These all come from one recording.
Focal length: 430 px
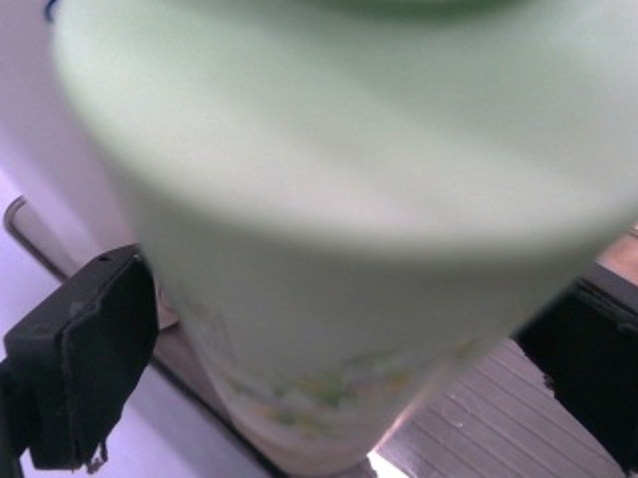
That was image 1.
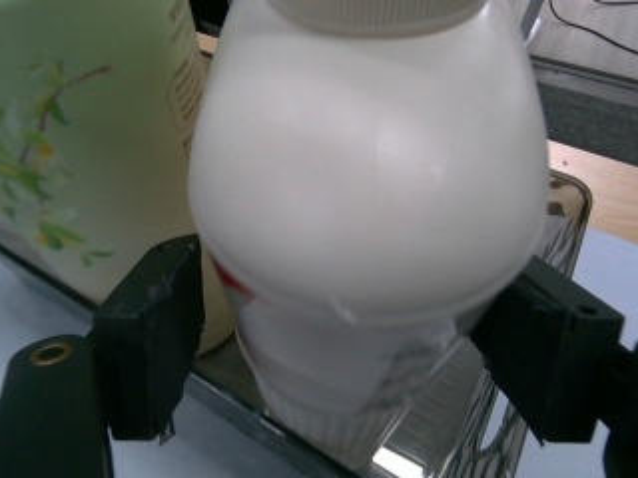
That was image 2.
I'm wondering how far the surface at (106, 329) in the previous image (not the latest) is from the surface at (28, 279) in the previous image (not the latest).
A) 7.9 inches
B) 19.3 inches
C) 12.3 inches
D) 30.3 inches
A
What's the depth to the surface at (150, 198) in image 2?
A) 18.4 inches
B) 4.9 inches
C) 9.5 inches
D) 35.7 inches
B
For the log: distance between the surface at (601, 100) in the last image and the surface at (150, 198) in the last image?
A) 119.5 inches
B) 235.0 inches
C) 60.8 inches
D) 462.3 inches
C
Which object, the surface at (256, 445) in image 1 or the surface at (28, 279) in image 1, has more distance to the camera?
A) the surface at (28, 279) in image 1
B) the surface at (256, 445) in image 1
A
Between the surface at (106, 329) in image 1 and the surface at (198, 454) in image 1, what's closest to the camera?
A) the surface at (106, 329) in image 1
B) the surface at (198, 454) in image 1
A
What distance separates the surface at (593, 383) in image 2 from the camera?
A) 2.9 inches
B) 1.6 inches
A
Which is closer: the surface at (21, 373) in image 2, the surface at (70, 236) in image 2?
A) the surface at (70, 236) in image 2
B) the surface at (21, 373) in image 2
B
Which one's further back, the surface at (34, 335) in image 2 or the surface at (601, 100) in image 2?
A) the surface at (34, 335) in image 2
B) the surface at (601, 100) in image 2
B
